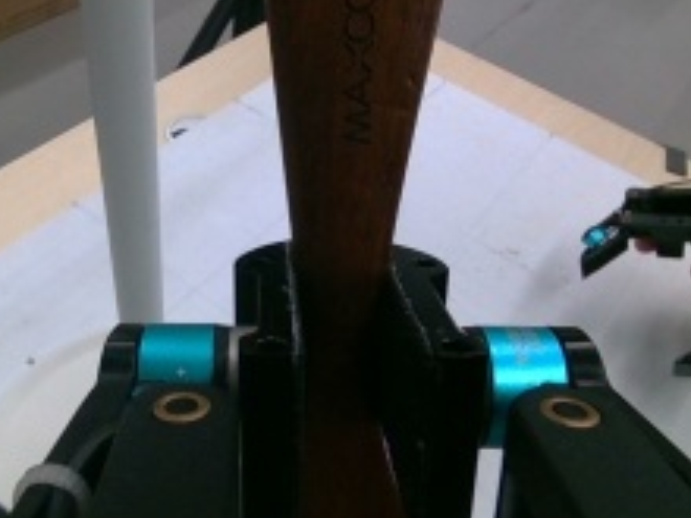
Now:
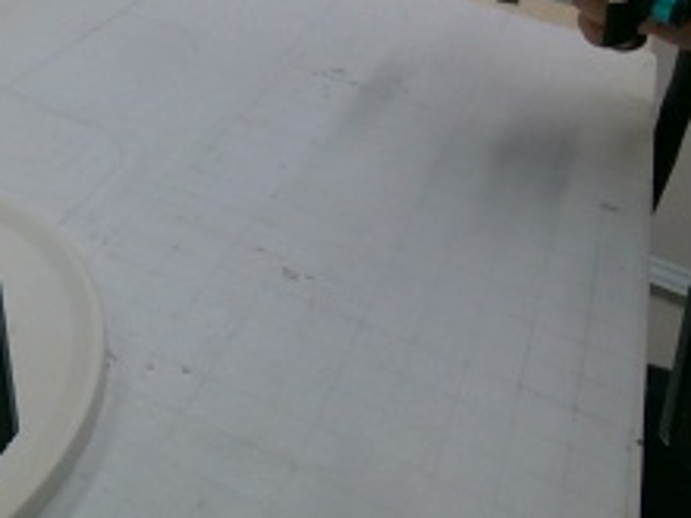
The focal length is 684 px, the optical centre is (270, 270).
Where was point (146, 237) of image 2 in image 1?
hidden
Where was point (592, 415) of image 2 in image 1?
out of view
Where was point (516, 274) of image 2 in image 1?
hidden
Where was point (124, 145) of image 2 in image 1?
hidden
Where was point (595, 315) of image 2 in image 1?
out of view
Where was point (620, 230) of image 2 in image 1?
out of view
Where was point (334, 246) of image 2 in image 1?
hidden
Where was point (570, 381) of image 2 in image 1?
out of view
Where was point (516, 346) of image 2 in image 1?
out of view
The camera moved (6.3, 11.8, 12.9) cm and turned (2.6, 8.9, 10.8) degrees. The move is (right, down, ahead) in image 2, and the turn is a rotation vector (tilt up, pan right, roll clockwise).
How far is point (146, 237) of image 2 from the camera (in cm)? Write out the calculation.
Same point in image 1: hidden, so can't triangulate
Depth by eye: about 32.8 cm
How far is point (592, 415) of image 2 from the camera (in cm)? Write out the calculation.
Same point in image 1: out of view, so can't triangulate
Depth by eye: about 28.2 cm
